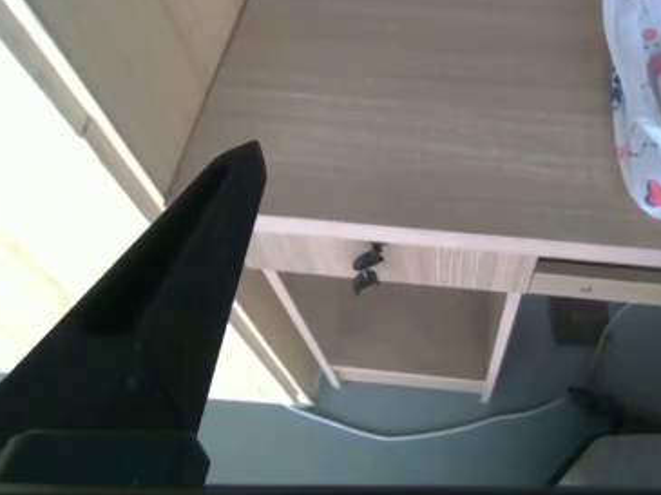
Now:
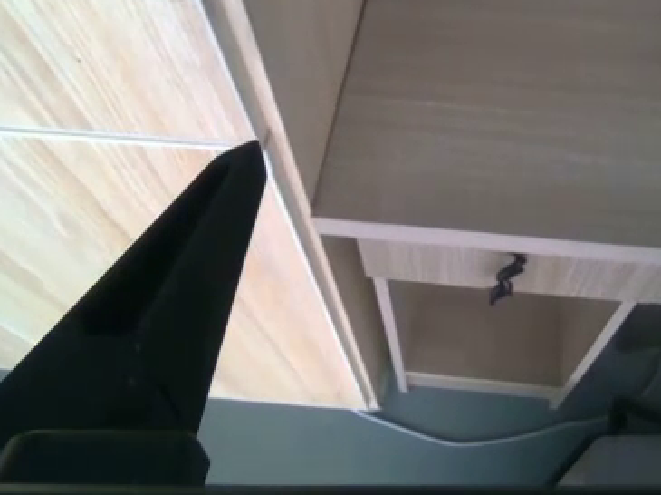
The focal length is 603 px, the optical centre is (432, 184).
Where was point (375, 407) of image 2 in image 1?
[305, 401]
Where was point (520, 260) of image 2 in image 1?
[376, 248]
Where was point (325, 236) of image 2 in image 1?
hidden
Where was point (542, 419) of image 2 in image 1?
[474, 413]
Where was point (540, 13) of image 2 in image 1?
[421, 5]
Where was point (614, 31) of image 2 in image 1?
[493, 23]
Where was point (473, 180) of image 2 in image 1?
[330, 169]
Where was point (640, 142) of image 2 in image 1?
[502, 131]
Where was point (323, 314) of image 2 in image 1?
hidden
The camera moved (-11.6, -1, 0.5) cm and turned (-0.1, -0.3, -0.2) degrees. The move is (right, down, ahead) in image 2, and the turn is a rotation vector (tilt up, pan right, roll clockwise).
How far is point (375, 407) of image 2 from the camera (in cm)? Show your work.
Match in image 1: (305, 401)
Lens distortion: small
Without the rotation = (305, 401) rotated by (0.1, 0.3, 0.2) degrees = (308, 399)
Disparity in x = 308 − 375 = -67 px
Pixels from centre = 308 − 432 = -124 px
Depth = (focal length × move right − pixels from centre × move ahead) ÷ disparity = (603 × (-11.6) − (-124) × 0.5) ÷ (-67) = (-6994.8 − (-62)) ÷ (-67) = -6932.8 ÷ (-67) = 103.5 cm
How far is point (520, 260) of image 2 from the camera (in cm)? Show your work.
Match in image 1: (376, 248)
Lens distortion: small
Without the rotation = (376, 248) rotated by (0.1, 0.3, 0.2) degrees = (379, 247)
Disparity in x = 379 − 520 = -141 px
Pixels from centre = 379 − 432 = -53 px
Depth = (focal length × move right − pixels from centre × move ahead) ÷ disparity = (603 × (-11.6) − (-53) × 0.5) ÷ (-141) = (-6994.8 − (-26.5)) ÷ (-141) = -6968.3 ÷ (-141) = 49.4 cm
